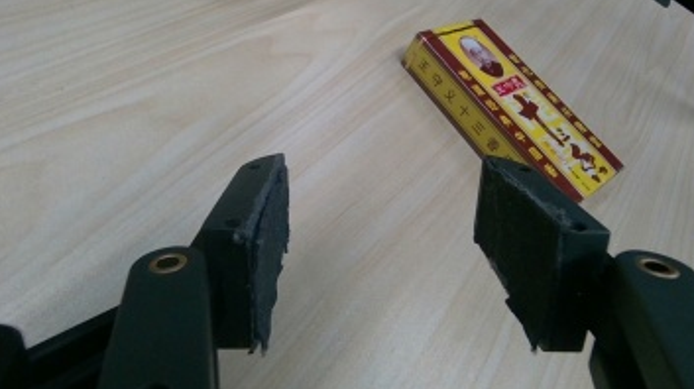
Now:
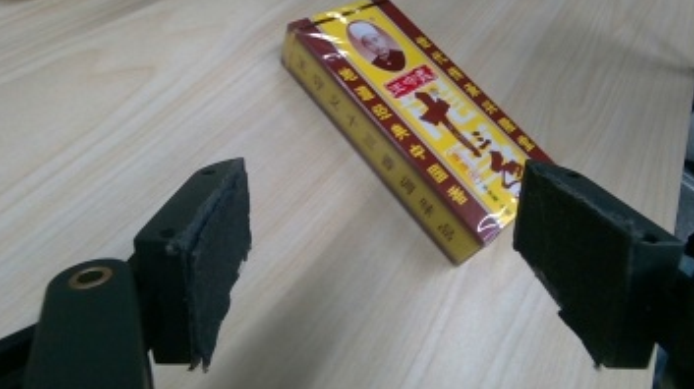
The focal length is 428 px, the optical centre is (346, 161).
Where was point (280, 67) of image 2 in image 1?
[400, 67]
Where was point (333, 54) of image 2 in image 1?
[452, 58]
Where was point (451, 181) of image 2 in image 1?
[545, 160]
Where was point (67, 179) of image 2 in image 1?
[264, 128]
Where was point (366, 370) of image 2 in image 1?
[483, 290]
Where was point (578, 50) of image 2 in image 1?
[621, 82]
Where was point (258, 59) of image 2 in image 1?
[384, 59]
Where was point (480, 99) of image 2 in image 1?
[559, 105]
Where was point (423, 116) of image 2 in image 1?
[521, 112]
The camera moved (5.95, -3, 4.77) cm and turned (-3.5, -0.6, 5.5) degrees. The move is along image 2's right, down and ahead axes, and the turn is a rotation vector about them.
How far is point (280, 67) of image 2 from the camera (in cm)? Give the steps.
In image 1: (400, 67)
Lens distortion: small
Corrected for the turn = (400, 67) rotated by (3.5, 0.6, -5.5) degrees = (395, 34)
Shift in x = 395 - 280 = 115 px
Pixels from centre = 395 - 346 = 49 px
Depth = (focal length * move right - pixels from centre * move ahead) / shift = (428 * 5.95 - 49 * 4.77) / 115 = (2546.6 - 233.73) / 115 = 2312.87 / 115 = 20.1 cm
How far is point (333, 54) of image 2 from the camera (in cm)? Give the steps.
In image 1: (452, 58)
Lens distortion: small
Corrected for the turn = (452, 58) rotated by (3.5, 0.6, -5.5) degrees = (447, 19)
Shift in x = 447 - 333 = 114 px
Pixels from centre = 447 - 346 = 101 px
Depth = (focal length * move right - pixels from centre * move ahead) / shift = (428 * 5.95 - 101 * 4.77) / 114 = (2546.6 - 481.77) / 114 = 2064.83 / 114 = 18.1 cm
